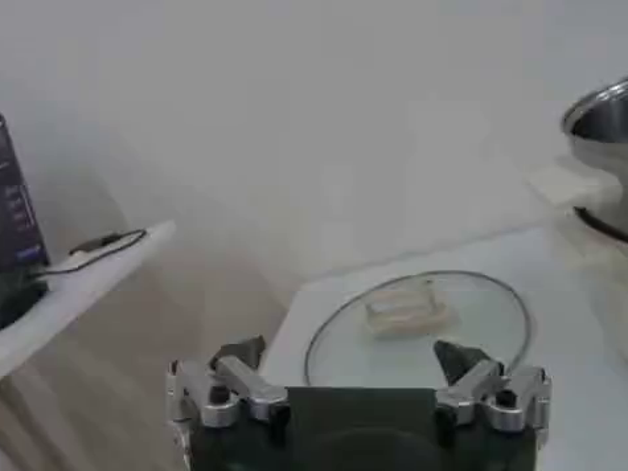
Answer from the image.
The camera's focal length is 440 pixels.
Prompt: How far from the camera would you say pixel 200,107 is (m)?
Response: 0.756

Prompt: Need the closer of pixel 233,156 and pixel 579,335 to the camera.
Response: pixel 579,335

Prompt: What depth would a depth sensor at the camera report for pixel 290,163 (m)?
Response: 0.754

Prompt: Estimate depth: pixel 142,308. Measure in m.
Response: 0.999

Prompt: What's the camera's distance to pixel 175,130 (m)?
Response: 0.786

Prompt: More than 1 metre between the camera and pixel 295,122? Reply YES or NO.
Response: NO

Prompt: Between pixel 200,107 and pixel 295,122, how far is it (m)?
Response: 0.171

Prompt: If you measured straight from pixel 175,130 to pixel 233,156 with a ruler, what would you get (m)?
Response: 0.116

